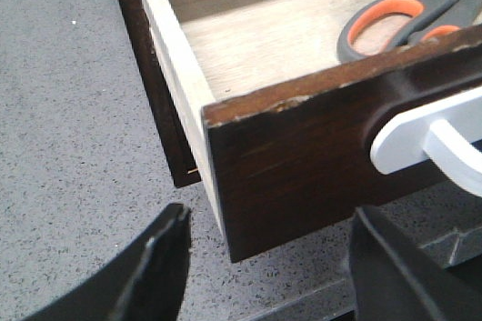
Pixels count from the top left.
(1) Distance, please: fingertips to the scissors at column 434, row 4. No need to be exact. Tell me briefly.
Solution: 22 centimetres, roughly.
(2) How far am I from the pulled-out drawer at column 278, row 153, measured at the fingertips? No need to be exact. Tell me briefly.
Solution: Distance is 3 centimetres.
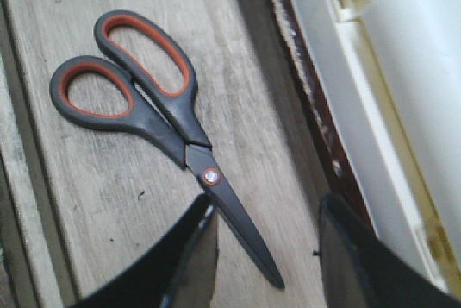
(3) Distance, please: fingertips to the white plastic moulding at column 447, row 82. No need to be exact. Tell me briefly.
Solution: 9 centimetres, roughly.
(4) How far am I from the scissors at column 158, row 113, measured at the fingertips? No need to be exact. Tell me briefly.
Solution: Distance is 16 centimetres.
